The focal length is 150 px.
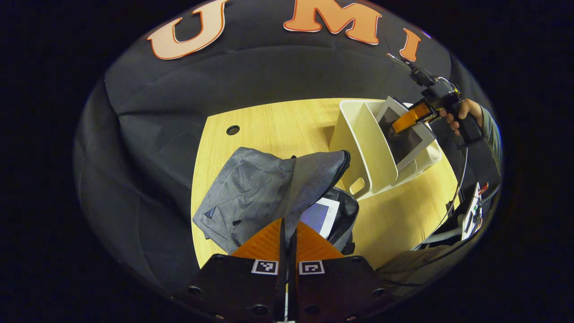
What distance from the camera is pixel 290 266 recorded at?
6.8cm

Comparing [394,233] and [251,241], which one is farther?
[394,233]

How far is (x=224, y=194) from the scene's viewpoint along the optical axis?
35.1 cm

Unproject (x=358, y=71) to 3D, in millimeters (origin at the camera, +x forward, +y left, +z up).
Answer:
(436, -310, 454)

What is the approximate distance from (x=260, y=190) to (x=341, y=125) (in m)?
0.28

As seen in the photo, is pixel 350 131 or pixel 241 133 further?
pixel 241 133

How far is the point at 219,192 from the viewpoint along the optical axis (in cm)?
35.3

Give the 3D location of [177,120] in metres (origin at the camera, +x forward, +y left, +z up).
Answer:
(0.493, 0.502, 0.232)

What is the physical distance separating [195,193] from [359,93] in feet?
2.81

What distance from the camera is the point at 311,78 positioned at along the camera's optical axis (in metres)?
0.47

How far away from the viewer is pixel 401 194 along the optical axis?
370 millimetres

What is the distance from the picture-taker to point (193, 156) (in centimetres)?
52.1

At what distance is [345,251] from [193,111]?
0.78 m

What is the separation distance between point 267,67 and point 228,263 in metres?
0.56

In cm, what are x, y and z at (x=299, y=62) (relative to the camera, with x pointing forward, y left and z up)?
(38.7, -4.7, 41.2)

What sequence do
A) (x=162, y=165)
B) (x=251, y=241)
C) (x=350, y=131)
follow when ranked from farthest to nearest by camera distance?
(x=162, y=165)
(x=350, y=131)
(x=251, y=241)

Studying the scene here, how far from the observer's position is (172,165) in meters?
0.51

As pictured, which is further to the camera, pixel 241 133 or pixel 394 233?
pixel 241 133

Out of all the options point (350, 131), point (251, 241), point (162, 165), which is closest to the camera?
point (251, 241)

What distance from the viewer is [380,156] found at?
0.31 m

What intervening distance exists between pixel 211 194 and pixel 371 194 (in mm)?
473

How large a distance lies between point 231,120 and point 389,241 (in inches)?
31.14

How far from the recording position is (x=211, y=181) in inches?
16.72
